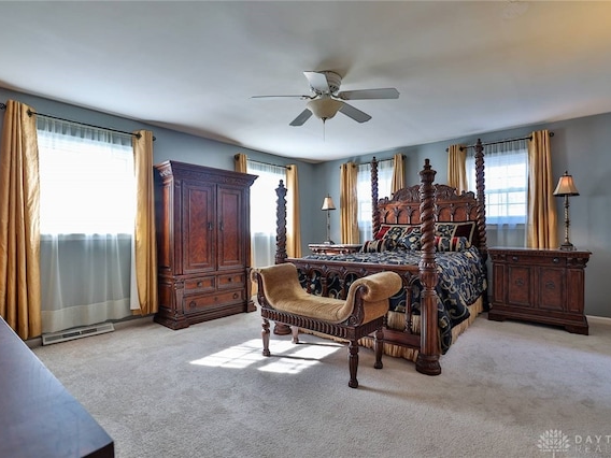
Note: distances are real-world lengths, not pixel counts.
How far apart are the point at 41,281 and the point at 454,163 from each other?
5323 mm

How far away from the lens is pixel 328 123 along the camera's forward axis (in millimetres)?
4170

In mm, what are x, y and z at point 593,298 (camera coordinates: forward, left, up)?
(3795, -3488, -840)

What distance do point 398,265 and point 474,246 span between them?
2.24m

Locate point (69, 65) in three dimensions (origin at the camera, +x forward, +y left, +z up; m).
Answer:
(2.66, 1.92, 1.34)

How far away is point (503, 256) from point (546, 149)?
149cm

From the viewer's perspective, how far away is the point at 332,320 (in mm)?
2361

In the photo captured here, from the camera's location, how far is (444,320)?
8.49ft

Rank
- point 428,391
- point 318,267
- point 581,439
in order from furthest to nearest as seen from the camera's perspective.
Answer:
point 318,267 → point 428,391 → point 581,439

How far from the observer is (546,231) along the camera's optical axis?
396 cm

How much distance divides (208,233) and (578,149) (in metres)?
4.79

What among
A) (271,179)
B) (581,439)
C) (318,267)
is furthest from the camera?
(271,179)

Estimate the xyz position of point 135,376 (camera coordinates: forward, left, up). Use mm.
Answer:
(2552, 1335, -1162)

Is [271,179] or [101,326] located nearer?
[101,326]

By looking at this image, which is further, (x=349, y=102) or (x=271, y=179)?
(x=271, y=179)

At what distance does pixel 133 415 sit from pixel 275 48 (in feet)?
8.78

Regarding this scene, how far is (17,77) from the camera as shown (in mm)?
2906

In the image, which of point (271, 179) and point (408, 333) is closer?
point (408, 333)

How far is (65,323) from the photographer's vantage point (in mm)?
3453

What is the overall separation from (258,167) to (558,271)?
445 centimetres

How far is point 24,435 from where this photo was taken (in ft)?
1.89

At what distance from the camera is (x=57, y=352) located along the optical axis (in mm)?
3120

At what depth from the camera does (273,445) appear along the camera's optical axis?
5.56 feet
